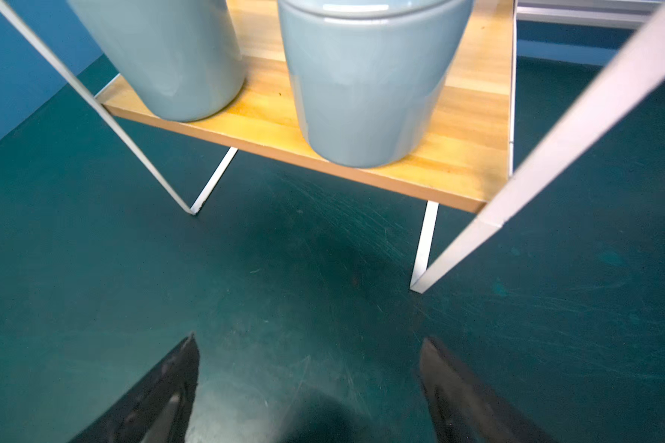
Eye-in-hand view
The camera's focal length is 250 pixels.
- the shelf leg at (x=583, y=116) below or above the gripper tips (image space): above
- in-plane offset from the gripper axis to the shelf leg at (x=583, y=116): right: 3.4 inches, up: 3.1 inches
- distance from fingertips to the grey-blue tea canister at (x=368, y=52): 4.3 inches
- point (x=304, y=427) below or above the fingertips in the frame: below
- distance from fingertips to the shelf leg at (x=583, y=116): 4.7 inches
